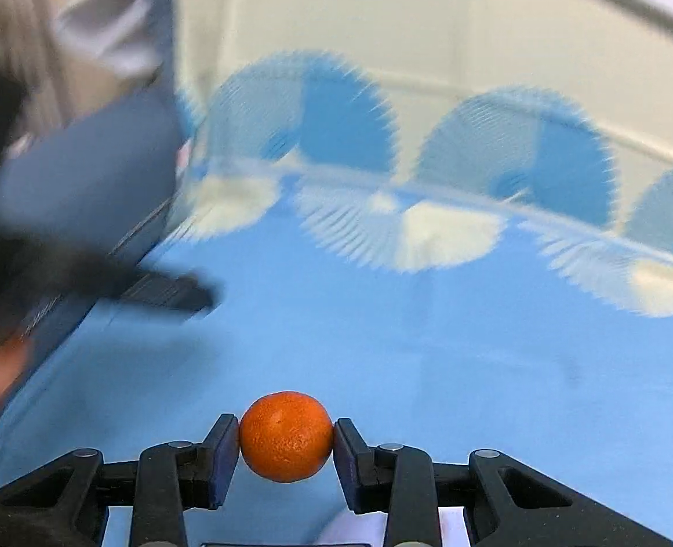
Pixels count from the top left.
Which is further off, the surface at (145, 69) or the surface at (597, 49)? The surface at (145, 69), by depth.
For this image, is the camera closer to the surface at (404, 500) or not, when compared with the surface at (585, 43)? Reply YES or NO. YES
At what distance from the camera does the surface at (359, 104) appear? It's roughly 541 millimeters from the lens.
I want to know how far the surface at (586, 152) is from the surface at (618, 299). Around 193 millimeters.
Depth of the surface at (618, 299) from the viewer? Roughly 432 millimeters.
How far is it from the surface at (597, 49) over to the surface at (145, 69)? Somewhere around 665 millimeters.
How far into the scene is the surface at (586, 152), counting from the camera? Approximately 486 millimeters.
